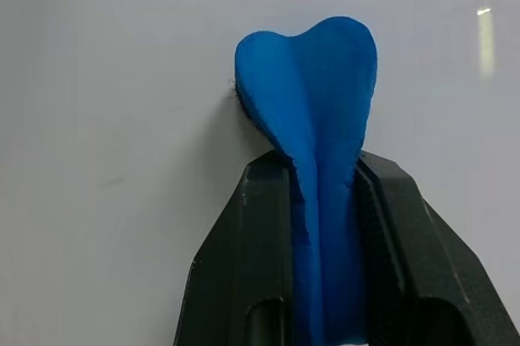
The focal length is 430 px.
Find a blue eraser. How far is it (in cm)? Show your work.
Pixel: (306, 85)
Opposite edges: (299, 35), (359, 343)
Size in the image = sqrt((359 - 299)^2 + (343 - 35)^2) = 314 px
True size ≈ 6.8 cm
Depth = focal length * true size / size in the image = 430 * 6.8 / 314 = 9.3 cm
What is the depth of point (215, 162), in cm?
12.4
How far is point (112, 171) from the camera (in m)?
0.128
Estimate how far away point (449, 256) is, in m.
0.064
